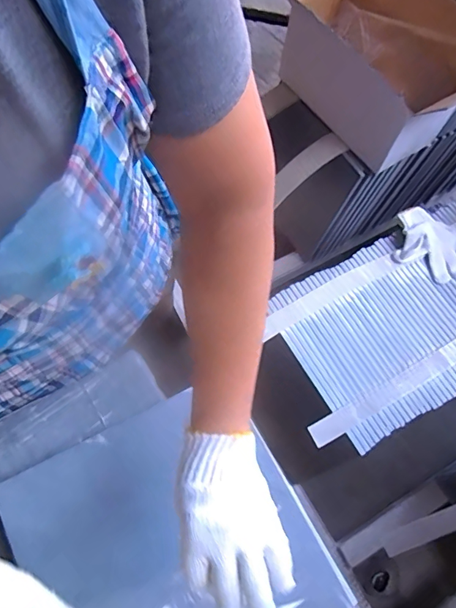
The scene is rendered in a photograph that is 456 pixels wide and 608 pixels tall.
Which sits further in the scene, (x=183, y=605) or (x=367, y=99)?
(x=367, y=99)

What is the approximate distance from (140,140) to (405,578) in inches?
46.61

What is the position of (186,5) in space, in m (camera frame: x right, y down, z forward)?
(-0.019, -0.135, 0.220)

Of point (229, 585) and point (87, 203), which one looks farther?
point (229, 585)

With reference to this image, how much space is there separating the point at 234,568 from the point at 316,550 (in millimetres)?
199

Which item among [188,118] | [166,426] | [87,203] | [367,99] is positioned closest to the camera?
[87,203]

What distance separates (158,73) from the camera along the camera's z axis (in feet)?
0.783

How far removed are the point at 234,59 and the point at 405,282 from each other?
704mm

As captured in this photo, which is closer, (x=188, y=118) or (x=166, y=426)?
(x=188, y=118)

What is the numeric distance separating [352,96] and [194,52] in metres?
0.756

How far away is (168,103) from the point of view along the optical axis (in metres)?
0.253

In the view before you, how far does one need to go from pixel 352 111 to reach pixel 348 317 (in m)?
0.404

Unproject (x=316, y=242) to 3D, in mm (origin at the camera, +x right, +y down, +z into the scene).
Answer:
(211, -143, 1107)

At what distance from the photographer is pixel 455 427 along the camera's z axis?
1243 mm

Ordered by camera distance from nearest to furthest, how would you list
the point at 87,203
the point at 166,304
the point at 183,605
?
1. the point at 87,203
2. the point at 183,605
3. the point at 166,304

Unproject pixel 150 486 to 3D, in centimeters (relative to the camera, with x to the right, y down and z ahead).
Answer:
(-9.4, 22.3, 54.0)

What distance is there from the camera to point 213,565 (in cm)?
34.8

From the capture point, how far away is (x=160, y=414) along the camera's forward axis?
0.578 metres

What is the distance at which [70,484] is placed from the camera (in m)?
0.535

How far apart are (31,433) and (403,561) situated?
3.091ft

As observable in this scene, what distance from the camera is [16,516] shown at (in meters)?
0.498

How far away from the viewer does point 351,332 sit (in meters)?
0.828

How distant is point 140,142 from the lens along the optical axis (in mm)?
265
